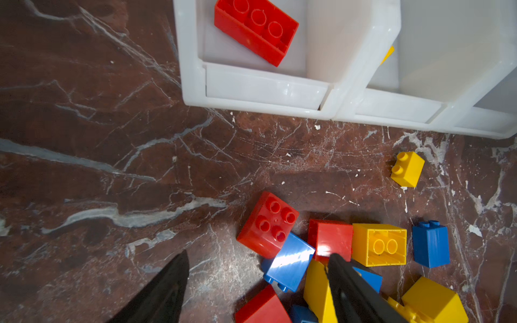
[request] gripper right or left of the blue lego at (284, 269)?
A) right
B) left
[reply] B)
[request] Would advancing the gripper 1.3 inches along its pointing direction leave the fingertips short of the point level with the yellow lego at (379, 248)?
A) No
B) Yes
[reply] B)
[request] When the yellow lego at (379, 248) is moved to the red lego at (252, 20), does it go right or left in the photo?
A) left
B) right
[reply] A)
[request] I need the image direction: is the red lego at (252, 20) up or down from the yellow lego at (379, 248) in this shot?
A) up
B) down
[reply] A)
[request] Choose up or down. In the frame, which way is the blue lego at (284, 269) from the red lego at (252, 20)?
A) up
B) down
[reply] B)
[request] Does a 3.2 inches forward stroke of the gripper carry the fingertips past the blue lego at (284, 269)?
A) Yes
B) No
[reply] A)
